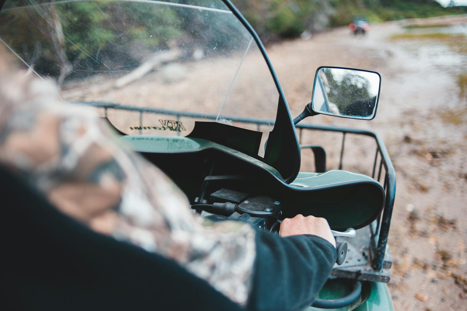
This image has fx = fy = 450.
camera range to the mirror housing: 1.2 metres.
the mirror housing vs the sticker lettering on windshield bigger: The mirror housing.
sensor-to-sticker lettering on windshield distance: 1.3 metres.
